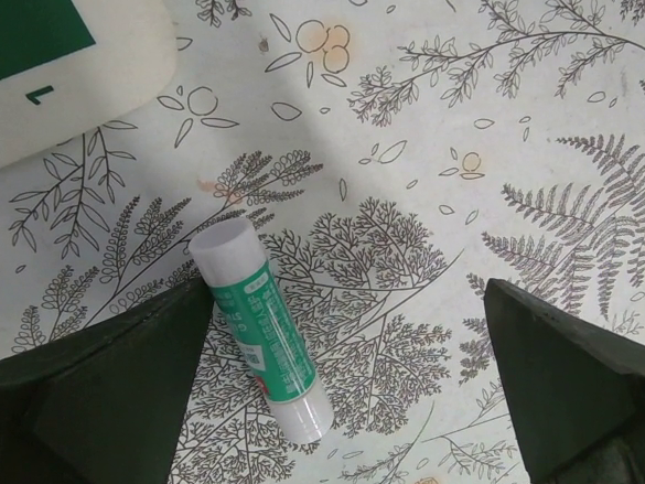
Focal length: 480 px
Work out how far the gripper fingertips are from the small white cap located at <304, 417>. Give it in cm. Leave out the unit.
4.7
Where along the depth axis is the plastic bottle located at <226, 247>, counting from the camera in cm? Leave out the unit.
13.0
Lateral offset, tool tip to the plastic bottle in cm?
left 3.2
